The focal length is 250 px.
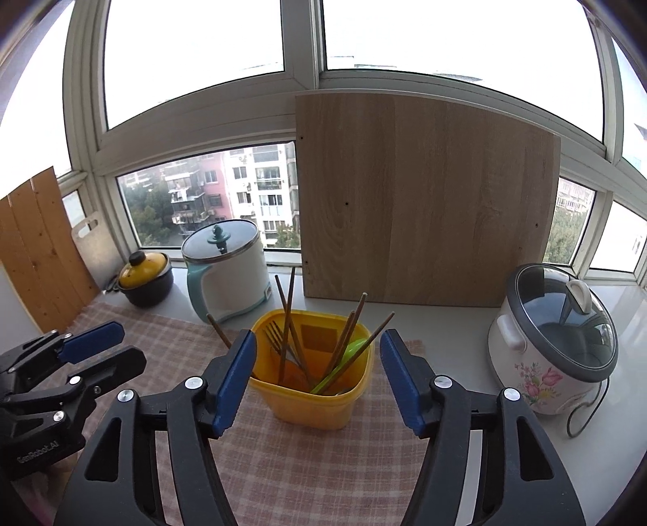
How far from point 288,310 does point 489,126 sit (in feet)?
1.510

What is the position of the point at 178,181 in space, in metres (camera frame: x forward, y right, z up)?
(0.584, -0.392, 0.245)

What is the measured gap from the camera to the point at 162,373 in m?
0.371

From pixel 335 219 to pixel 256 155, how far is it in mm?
251

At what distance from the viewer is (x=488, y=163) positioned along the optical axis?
344 millimetres

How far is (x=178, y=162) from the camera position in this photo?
0.547 metres

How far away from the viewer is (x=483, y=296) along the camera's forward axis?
461 mm

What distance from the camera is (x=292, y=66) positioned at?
34.5cm

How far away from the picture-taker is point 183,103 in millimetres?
395

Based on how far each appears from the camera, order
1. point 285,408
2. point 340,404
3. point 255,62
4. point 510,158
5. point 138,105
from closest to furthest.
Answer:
point 340,404, point 285,408, point 510,158, point 255,62, point 138,105

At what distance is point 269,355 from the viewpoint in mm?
317

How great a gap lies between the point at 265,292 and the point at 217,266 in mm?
136

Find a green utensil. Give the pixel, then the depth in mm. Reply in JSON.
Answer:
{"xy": [344, 360], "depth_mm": 280}

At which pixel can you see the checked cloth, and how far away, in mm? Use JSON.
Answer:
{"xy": [170, 344], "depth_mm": 429}

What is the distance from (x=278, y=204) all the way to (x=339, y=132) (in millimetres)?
263

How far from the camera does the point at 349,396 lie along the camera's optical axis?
0.696 feet

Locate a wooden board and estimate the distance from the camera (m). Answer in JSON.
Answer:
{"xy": [425, 202], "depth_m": 0.406}

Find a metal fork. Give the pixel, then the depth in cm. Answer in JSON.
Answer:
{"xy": [277, 338], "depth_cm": 32.0}

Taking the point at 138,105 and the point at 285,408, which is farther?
the point at 138,105

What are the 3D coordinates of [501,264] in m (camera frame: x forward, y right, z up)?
(0.420, 0.381, 0.012)
